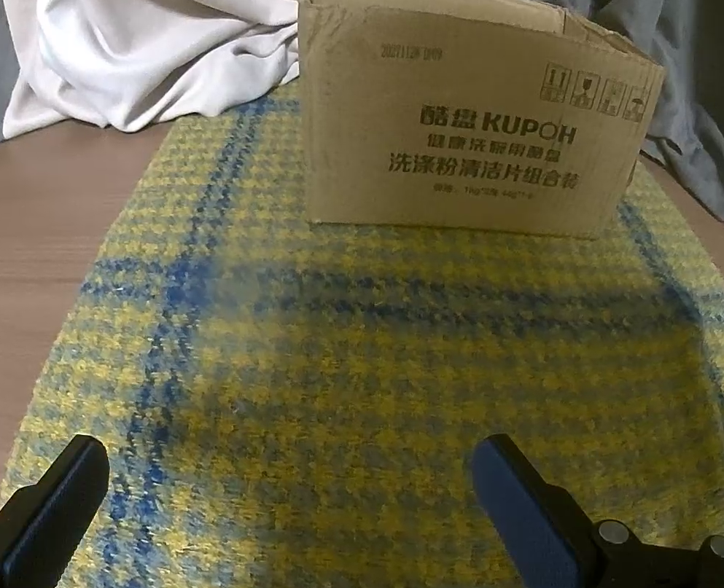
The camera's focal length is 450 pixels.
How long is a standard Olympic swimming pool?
A standard Olympic swimming pool is 50 metres long.

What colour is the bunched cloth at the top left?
The bunched cloth is a pale off-white.

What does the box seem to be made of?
It seems to be made of cardboard.

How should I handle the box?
Gently, keeping it upright and dry.

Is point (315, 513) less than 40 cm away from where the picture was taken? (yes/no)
Yes.

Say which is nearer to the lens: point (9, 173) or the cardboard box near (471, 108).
The cardboard box near (471, 108).

